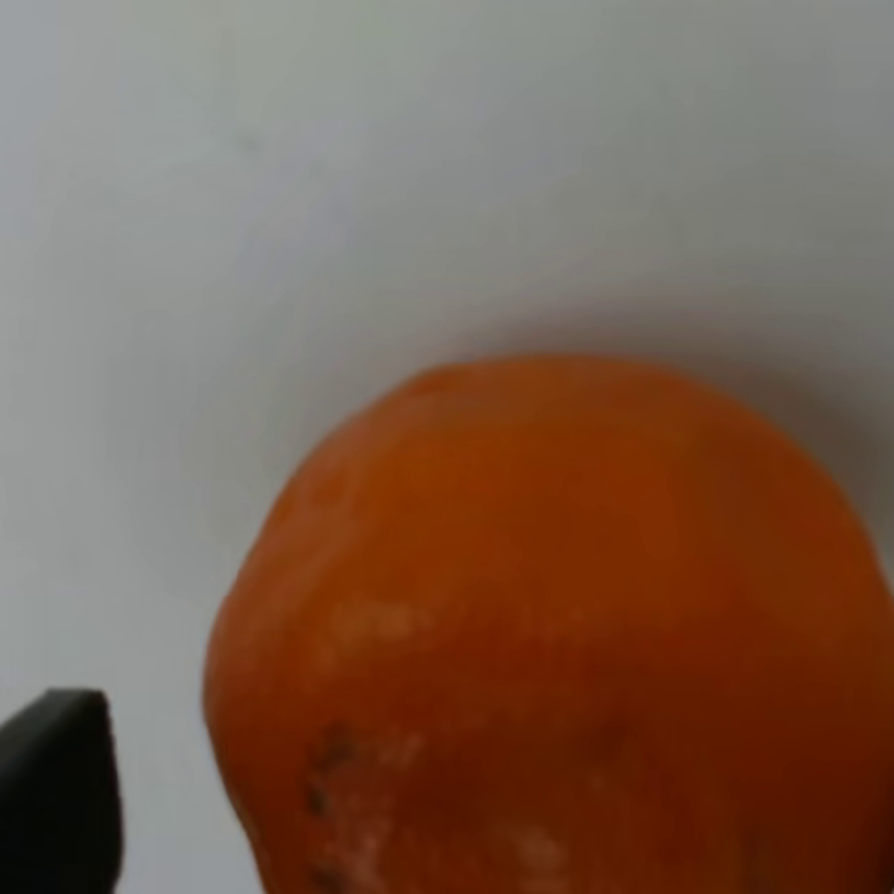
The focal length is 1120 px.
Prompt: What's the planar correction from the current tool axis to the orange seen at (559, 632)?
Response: right 0.3 cm; up 2.6 cm

